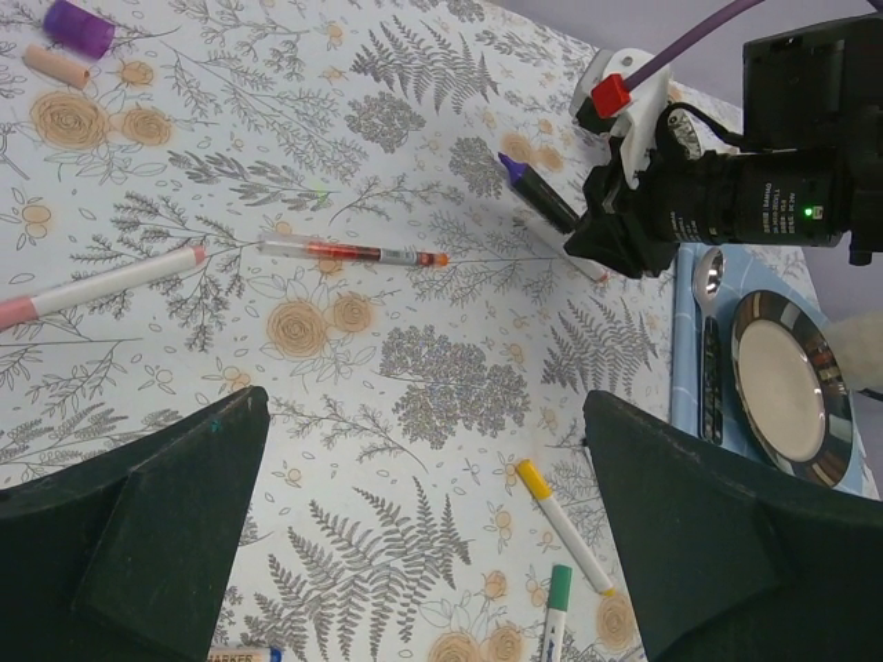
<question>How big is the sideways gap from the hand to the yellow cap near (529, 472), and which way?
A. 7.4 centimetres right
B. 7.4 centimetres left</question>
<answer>A</answer>
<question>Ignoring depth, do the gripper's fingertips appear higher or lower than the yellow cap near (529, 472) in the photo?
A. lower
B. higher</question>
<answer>B</answer>
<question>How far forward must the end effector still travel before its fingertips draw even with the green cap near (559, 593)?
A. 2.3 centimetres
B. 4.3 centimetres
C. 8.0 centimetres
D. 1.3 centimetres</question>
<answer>A</answer>
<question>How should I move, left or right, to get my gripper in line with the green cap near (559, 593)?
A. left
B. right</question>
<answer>B</answer>
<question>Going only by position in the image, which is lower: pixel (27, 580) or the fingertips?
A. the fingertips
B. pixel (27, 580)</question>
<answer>B</answer>
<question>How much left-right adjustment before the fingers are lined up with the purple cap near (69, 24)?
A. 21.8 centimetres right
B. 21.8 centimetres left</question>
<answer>B</answer>
